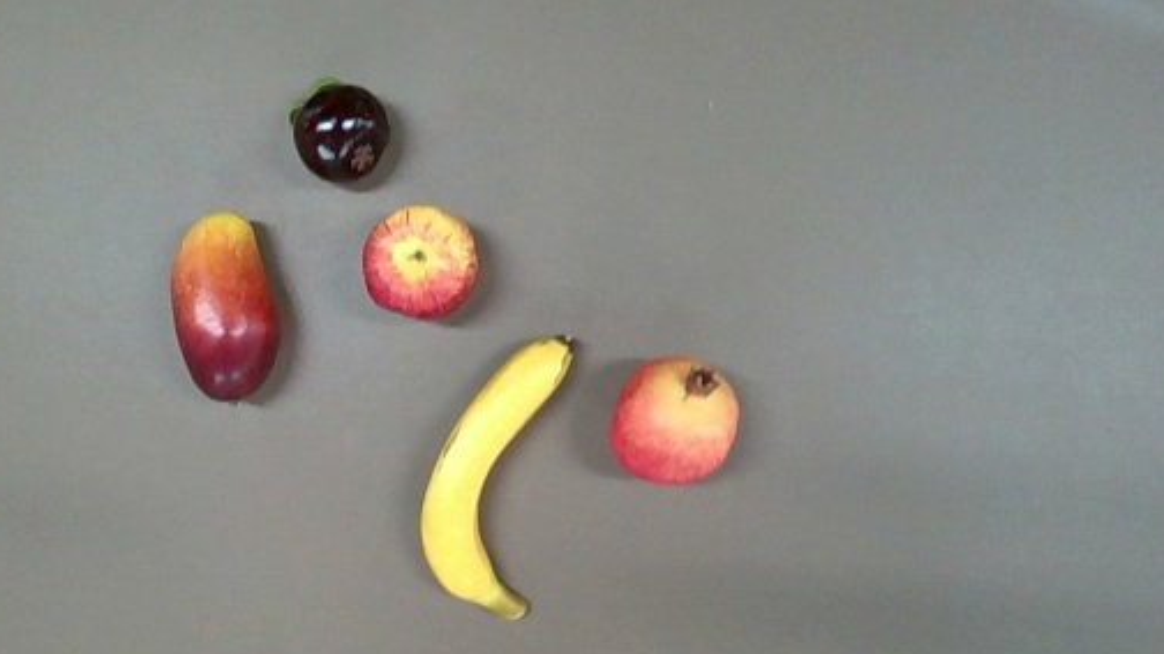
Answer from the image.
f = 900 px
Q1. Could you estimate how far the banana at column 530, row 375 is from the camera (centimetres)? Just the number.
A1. 56.6

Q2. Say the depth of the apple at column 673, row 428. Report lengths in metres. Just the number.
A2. 0.524

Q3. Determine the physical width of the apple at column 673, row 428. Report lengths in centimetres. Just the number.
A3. 7.3

